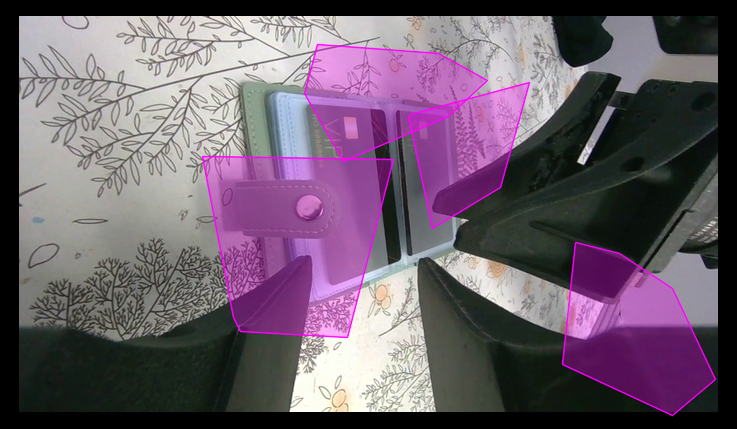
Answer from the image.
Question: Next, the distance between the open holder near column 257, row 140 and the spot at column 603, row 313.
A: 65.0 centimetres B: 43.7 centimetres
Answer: A

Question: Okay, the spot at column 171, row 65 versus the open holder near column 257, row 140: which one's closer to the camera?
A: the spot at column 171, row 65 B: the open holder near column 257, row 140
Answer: A

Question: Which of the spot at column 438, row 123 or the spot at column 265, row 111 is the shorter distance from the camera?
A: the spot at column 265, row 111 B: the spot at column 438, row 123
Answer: A

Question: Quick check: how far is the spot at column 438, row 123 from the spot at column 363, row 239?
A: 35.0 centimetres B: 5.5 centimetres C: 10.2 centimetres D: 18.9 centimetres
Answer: C

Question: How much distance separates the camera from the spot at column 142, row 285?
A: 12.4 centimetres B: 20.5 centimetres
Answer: A

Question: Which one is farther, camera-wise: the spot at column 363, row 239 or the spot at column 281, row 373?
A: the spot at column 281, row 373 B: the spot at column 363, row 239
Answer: B

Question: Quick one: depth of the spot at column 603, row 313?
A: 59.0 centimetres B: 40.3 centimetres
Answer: A

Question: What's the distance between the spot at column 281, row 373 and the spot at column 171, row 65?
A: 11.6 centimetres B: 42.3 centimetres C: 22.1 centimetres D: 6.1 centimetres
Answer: A

